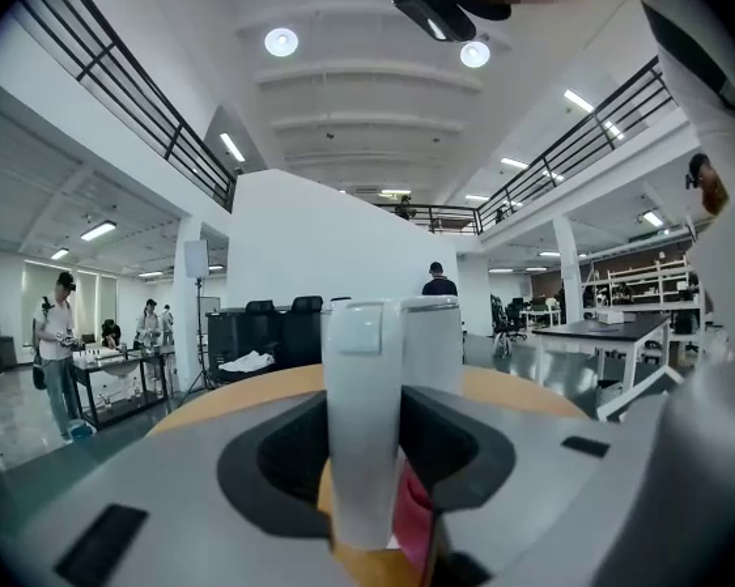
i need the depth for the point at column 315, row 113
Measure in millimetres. 4186mm
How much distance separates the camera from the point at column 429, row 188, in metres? 7.922m
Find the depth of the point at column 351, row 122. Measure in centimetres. 461.9cm
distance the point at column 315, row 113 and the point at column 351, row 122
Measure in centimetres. 104.2cm
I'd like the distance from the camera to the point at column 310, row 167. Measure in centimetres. 638.4cm
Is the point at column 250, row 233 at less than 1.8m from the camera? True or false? false
